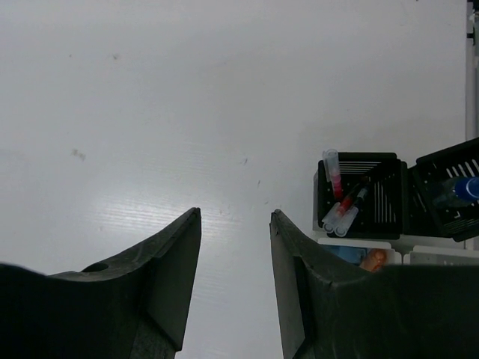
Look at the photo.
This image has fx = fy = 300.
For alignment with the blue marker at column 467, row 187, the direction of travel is right.
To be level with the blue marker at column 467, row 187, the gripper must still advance 9.1 centimetres.
